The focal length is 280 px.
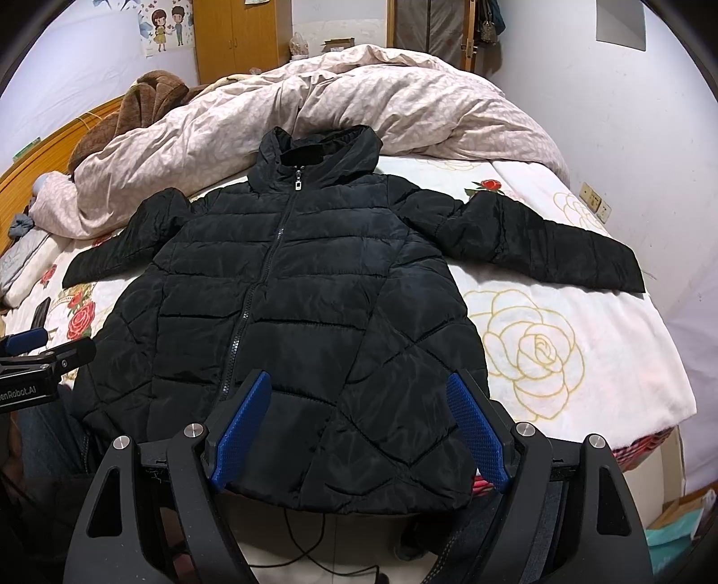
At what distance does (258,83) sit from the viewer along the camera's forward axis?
609 millimetres

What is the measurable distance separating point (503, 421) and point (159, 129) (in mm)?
822

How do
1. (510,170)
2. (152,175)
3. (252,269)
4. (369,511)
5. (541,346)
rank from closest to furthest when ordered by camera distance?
(369,511) → (541,346) → (252,269) → (152,175) → (510,170)

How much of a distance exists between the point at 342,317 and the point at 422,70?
74.3cm

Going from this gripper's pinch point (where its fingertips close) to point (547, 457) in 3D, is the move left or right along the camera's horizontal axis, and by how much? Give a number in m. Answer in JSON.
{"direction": "right", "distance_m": 0.053}

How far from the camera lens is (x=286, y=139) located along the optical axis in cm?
58.2

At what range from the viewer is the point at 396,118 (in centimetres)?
58.5

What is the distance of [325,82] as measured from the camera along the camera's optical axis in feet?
1.858

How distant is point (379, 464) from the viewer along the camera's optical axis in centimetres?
20.3

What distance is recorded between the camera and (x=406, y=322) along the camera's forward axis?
28.2cm

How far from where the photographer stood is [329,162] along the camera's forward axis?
497mm

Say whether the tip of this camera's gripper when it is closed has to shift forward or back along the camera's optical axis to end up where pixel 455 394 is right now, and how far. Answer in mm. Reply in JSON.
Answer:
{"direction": "back", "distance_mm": 24}

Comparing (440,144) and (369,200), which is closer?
(369,200)

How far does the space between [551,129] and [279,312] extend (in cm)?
188.6

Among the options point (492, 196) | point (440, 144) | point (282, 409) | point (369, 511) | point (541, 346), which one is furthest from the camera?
point (440, 144)

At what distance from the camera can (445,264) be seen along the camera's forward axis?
1.145 ft

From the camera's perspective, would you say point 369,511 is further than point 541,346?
No

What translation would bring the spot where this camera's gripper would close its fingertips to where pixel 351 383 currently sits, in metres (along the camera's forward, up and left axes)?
(0.124, -0.041, 0.007)

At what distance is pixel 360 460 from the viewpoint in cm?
20.7

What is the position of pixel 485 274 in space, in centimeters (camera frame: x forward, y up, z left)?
(37.1, 3.9, -18.5)

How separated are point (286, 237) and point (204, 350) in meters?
0.208

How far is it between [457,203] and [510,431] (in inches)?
17.96

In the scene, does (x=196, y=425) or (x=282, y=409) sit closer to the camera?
(x=196, y=425)

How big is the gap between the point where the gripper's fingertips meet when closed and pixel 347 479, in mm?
131

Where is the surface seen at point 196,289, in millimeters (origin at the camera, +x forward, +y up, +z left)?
(329, 17, 218)

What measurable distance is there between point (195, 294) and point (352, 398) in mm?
245

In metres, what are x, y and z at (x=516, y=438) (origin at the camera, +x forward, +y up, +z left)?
(0.067, -0.041, -0.048)
